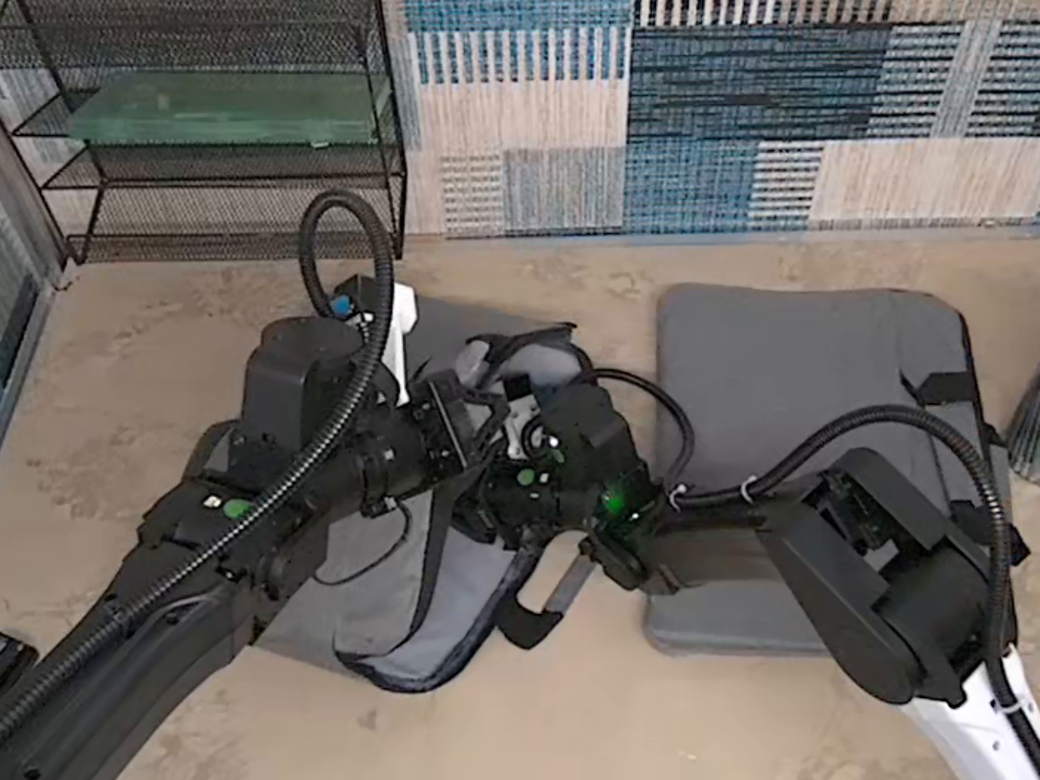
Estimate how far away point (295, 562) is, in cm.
60.1
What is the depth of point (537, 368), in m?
1.06
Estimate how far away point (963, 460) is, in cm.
59.7
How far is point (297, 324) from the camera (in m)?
0.65
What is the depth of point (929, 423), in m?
0.61
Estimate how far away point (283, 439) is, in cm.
61.6
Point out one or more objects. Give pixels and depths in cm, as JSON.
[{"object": "black wire mesh shelf", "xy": [160, 82], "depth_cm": 103.3}, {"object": "green mat on shelf", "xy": [125, 108], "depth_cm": 100.4}]
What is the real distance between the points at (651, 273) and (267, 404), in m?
0.67
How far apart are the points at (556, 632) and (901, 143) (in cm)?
63.6
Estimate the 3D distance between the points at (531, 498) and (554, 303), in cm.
33.5
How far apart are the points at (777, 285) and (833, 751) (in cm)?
49.9
